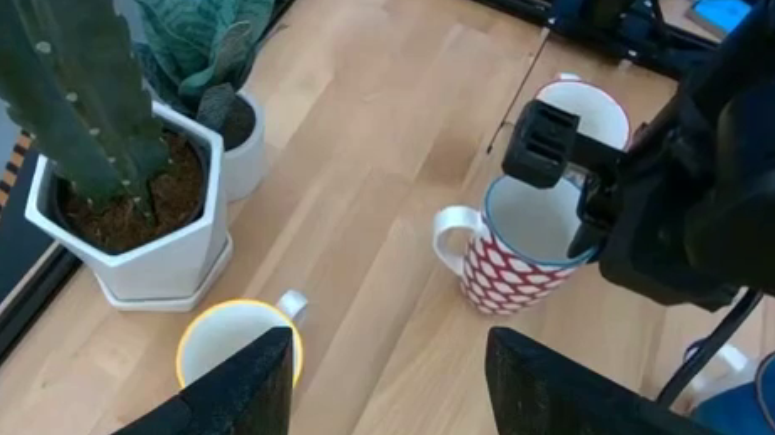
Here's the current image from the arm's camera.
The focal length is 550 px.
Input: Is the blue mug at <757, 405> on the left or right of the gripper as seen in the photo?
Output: Should be right.
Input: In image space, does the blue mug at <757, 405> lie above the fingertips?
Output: No.
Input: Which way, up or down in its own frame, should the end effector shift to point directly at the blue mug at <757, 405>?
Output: To aim directly at the blue mug at <757, 405>, the end effector must shift, in its own frame, down.
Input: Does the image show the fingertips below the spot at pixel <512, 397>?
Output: No.
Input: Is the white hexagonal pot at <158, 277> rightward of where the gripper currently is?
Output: No
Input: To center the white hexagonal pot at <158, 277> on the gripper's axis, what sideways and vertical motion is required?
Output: It's 15.3 centimeters left and 11.0 centimeters down in the gripper's frame.
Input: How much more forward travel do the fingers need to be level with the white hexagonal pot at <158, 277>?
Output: About 30.0 centimeters, forward only.
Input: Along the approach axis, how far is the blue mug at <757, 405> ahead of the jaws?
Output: Around 24.2 centimeters forward.
